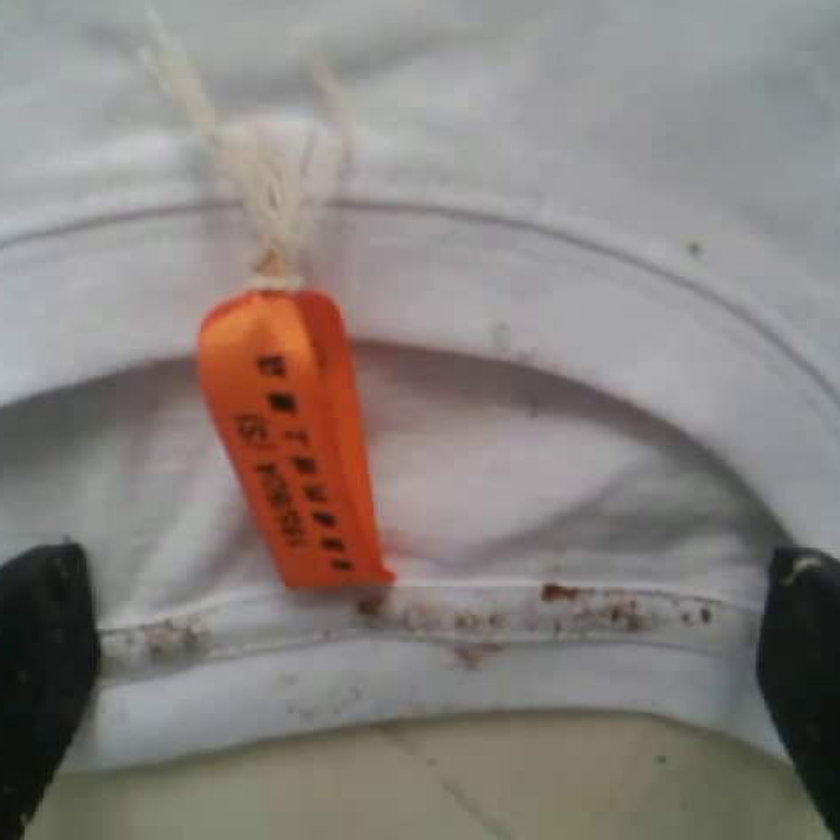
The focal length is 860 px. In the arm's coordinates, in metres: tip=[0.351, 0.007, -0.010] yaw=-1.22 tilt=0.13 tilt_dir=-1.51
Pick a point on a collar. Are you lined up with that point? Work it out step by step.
Collar: at (567, 615)
Going straight down, the gripper lands at: (424, 560)
Error right in the picture ≈ 0.022 m
Error up in the picture ≈ -0.012 m
Picture right, in the arm's axes = (cos(yaw), sin(yaw)) = (cos(-1.22), sin(-1.22)) = (0.344, -0.939)
Picture up, in the arm's axes = (-sin(yaw), cos(yaw)) = (0.939, 0.344)
Move = error right × picture right + error up × picture up = 0.022 × (0.344, -0.939) + (-0.012) × (0.939, 0.344) = (-0.004, -0.025) m
New position = tip + move = (0.351, 0.007) + (-0.004, -0.025) = (0.347, -0.018) m
Distance to move = √((-0.004)² + (-0.025)²) = 0.025 m
Lined up (within 0.02 m)? 0.025 ≥ 0.02, so no
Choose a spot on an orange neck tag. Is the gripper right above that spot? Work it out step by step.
Orange neck tag: at (294, 435)
Going straight down, the gripper lands at: (424, 560)
Error right in the picture ≈ -0.018 m
Error up in the picture ≈ 0.030 m
Picture right, in the arm's axes = (cos(yaw), sin(yaw)) = (cos(-1.22), sin(-1.22)) = (0.344, -0.939)
Picture up, in the arm's axes = (-sin(yaw), cos(yaw)) = (0.939, 0.344)
Move = error right × picture right + error up × picture up = -0.018 × (0.344, -0.939) + 0.030 × (0.939, 0.344) = (0.022, 0.027) m
New position = tip + move = (0.351, 0.007) + (0.022, 0.027) = (0.373, 0.034) m
Distance to move = √(0.022² + 0.027²) = 0.035 m
Lined up (within 0.02 m)? 0.035 ≥ 0.02, so no
